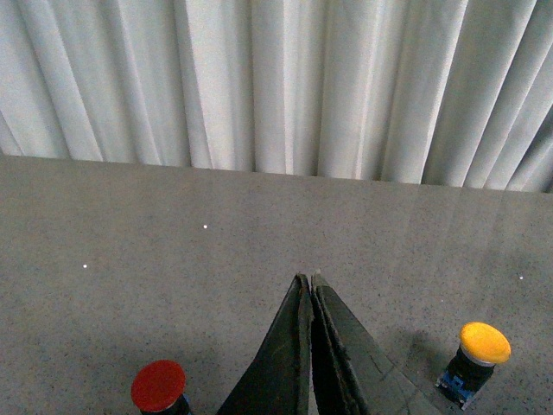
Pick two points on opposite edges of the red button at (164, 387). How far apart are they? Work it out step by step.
Physical size ≈ 3.5 cm
Endpoints: (131, 387), (184, 387)
Size in the image = 184 − 131 = 53 px
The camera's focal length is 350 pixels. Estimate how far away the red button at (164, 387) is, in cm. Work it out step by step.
Depth = focal length × physical size ÷ size in the image = 350 × 3.5 ÷ 53 = 23.1 cm
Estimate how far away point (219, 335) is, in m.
0.371
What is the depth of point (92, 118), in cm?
68.1
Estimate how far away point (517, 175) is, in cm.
67.5
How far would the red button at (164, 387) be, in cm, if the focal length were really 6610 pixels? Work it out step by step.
Depth = focal length × physical size ÷ size in the image = 6610 × 3.5 ÷ 53 = 436.5 cm
